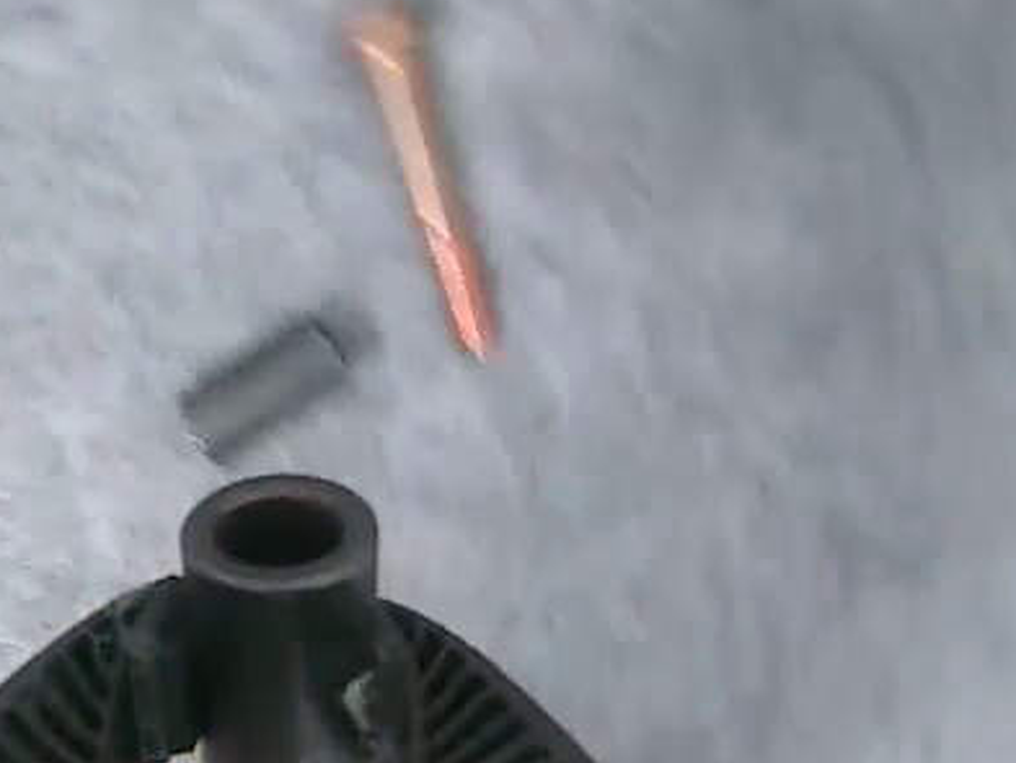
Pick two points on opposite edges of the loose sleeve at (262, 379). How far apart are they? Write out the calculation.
Actual span ~ 1.7 cm
Edge pixels: (243, 350), (288, 419)
Apparent span = sqrt((288 - 243)**2 + (419 - 350)**2) = 82 px
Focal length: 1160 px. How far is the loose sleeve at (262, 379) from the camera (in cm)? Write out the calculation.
Distance = focal length * actual span / apparent span = 1160 * 1.7 / 82 = 24.0 cm
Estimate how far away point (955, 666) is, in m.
0.268
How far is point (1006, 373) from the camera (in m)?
0.254
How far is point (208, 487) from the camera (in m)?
0.257
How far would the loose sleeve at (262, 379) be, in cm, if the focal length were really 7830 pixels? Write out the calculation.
Distance = focal length * actual span / apparent span = 7830 * 1.7 / 82 = 162.3 cm
